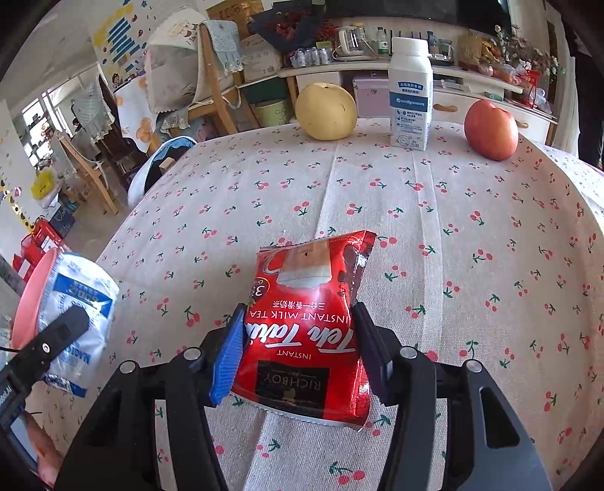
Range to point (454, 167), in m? 0.201 metres.
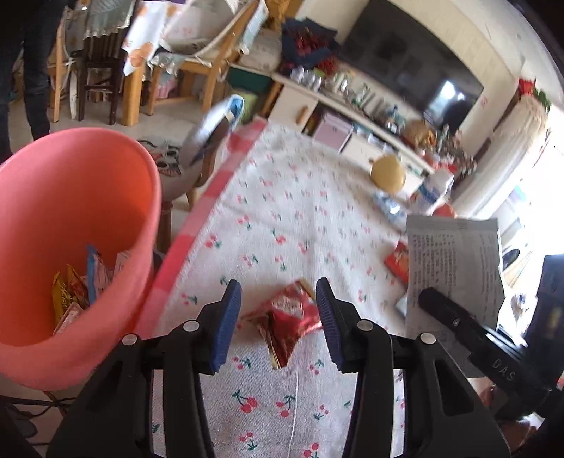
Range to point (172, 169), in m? 0.489 metres.
